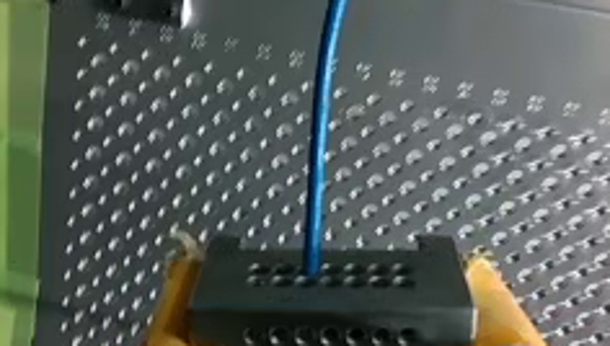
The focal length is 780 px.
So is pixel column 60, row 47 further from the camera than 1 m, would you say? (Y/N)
N
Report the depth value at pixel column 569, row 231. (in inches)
18.0 in, roughly.
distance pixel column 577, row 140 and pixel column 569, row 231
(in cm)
It comes to 5.5 cm.
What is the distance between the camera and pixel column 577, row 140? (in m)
Looks like 0.443 m.
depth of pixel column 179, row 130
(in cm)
Around 48.4 cm.
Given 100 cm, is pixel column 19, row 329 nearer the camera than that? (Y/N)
Y
